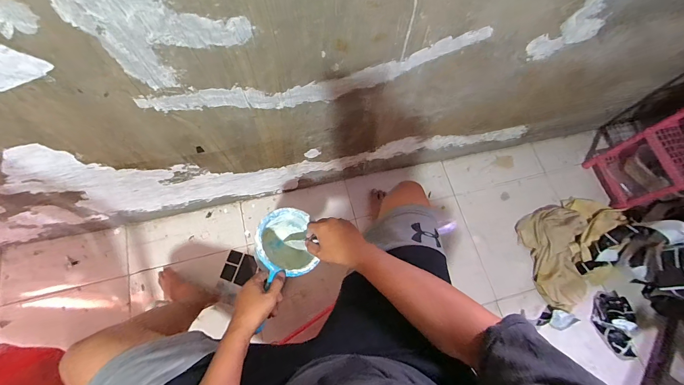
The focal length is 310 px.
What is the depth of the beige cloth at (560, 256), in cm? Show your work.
Edge pixels: (570, 198), (570, 312)
Real size ≈ 40.8 cm
Size in the image = 312 - 198 = 114 px
Distance from the camera = focal length × real size / size in the image = 310 × 40.8 / 114 = 110.9 cm
